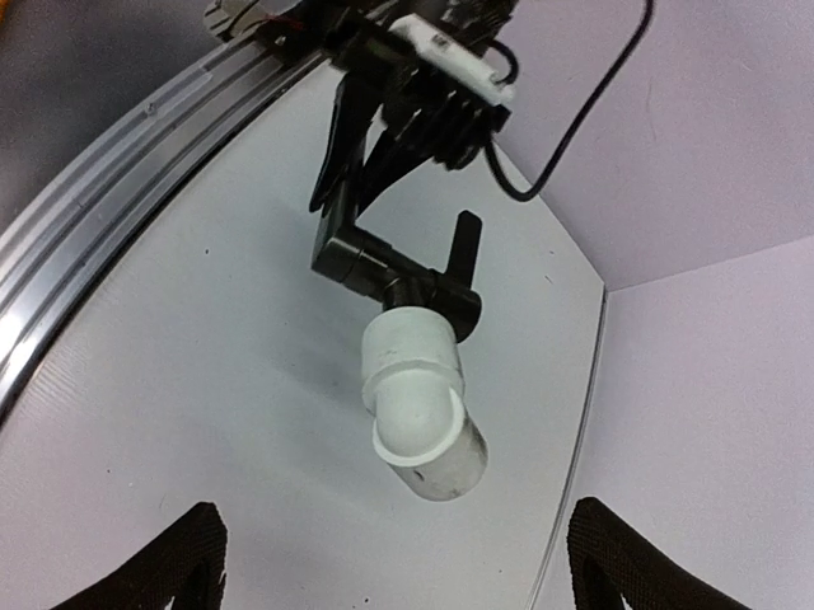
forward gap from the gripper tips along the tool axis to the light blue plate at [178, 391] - not visible
